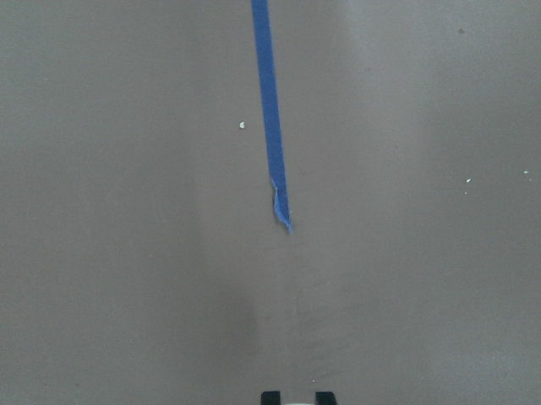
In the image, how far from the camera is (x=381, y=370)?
0.249 m

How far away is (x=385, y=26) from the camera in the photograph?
0.240 m

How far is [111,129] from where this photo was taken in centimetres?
24.4

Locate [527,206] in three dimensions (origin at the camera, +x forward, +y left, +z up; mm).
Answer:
(245, -160, -1)

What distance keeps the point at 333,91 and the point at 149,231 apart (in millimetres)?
144

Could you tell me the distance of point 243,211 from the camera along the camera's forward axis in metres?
0.246

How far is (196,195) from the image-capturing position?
24.5cm

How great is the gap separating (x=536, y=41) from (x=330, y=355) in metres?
0.233

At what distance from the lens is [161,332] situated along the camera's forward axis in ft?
0.818

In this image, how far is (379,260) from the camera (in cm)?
24.6

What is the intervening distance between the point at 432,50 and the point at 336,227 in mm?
124

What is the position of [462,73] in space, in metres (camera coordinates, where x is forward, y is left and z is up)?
(0.241, -0.118, 0.080)

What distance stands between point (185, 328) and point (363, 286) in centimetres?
11.5

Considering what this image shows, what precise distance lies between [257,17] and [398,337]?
0.718 feet

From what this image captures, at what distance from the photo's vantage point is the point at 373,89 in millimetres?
242

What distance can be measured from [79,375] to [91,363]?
1.2 cm

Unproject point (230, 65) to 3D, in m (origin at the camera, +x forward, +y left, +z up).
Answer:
(0.241, 0.025, 0.086)

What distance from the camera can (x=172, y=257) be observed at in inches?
9.73
